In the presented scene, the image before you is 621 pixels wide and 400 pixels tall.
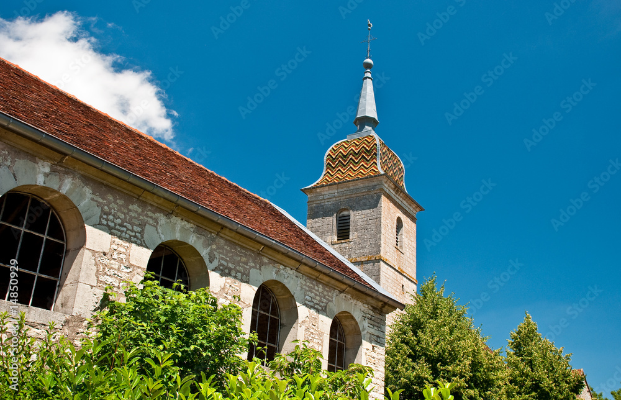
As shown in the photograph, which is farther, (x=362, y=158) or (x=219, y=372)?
(x=362, y=158)

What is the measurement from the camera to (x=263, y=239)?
345 inches

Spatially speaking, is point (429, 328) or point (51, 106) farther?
point (429, 328)

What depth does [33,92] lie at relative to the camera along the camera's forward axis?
8.23 m

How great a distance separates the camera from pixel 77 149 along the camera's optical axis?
21.7 feet

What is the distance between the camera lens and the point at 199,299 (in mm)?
6836

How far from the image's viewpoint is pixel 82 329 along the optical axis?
21.5 feet

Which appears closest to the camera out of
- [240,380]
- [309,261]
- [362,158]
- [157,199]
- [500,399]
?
[240,380]

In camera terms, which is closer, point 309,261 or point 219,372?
point 219,372

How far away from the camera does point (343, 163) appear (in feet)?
85.6

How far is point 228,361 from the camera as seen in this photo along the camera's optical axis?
654 cm

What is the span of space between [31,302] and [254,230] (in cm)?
344

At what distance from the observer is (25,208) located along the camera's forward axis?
22.0 feet

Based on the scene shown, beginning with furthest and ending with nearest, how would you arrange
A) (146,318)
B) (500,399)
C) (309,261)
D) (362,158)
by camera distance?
1. (362,158)
2. (500,399)
3. (309,261)
4. (146,318)

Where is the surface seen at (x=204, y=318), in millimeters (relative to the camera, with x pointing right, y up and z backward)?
(-1226, -1370, -6559)

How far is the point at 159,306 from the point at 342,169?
19821mm

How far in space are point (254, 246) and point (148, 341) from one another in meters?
3.31

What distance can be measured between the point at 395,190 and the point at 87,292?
19.4 meters

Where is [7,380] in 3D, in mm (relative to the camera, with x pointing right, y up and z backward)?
(-2321, -1380, -4332)

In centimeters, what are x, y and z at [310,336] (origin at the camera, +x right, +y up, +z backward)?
(-1, -230, -957)

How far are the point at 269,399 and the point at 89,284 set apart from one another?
3.66m

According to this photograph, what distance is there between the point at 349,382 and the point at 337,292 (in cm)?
411

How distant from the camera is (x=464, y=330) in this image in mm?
16109
